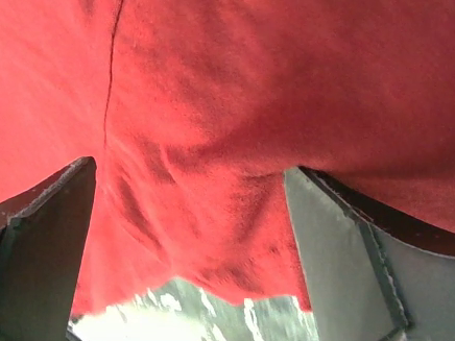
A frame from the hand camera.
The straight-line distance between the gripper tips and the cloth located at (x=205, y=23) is 2.0 in.
